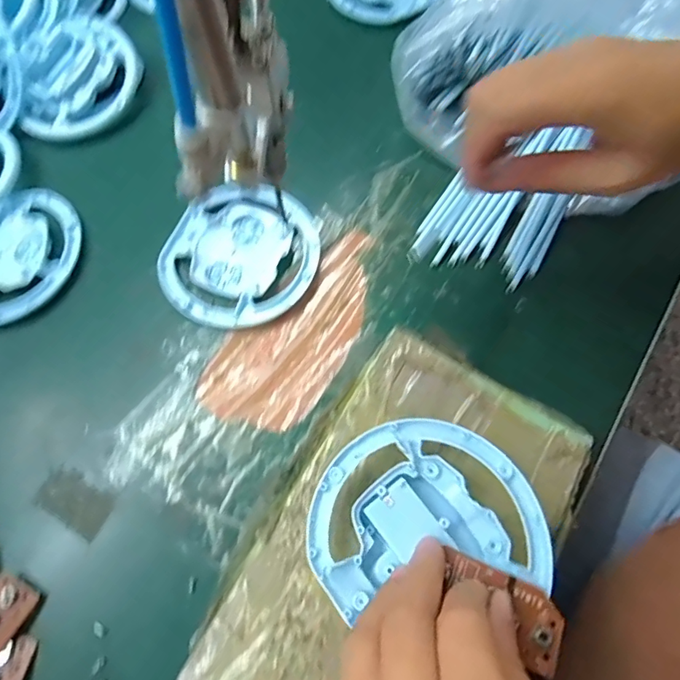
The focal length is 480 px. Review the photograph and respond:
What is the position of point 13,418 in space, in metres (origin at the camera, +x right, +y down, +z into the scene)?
(-0.197, 0.047, 0.288)

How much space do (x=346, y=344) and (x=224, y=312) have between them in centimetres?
8.0

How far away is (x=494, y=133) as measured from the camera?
21.2 centimetres

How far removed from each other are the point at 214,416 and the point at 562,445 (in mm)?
193

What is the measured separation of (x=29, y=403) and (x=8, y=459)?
33 mm

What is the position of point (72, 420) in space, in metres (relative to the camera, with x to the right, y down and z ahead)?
(-0.161, 0.048, 0.290)

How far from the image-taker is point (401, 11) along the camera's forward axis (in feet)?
1.316

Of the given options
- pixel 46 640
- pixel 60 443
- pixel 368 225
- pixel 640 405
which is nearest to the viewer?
pixel 46 640

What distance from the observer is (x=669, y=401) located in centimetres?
109.4

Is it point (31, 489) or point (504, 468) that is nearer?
point (504, 468)

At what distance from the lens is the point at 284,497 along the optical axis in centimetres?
25.6

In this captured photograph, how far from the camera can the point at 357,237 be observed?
33.5 centimetres

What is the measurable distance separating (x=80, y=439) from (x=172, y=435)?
5.5 cm

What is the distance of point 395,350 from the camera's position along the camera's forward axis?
0.283 meters

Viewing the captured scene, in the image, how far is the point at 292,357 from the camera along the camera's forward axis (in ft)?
0.995

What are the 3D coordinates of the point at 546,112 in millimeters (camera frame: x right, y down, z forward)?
(87, -96, 200)

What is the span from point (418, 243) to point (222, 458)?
0.184 meters

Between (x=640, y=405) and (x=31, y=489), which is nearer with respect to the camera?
(x=31, y=489)

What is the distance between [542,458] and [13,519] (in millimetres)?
287

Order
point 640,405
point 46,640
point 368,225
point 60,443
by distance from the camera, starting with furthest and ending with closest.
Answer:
point 640,405 → point 368,225 → point 60,443 → point 46,640

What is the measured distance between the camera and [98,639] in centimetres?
25.0

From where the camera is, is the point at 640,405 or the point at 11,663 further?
the point at 640,405

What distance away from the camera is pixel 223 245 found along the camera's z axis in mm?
326
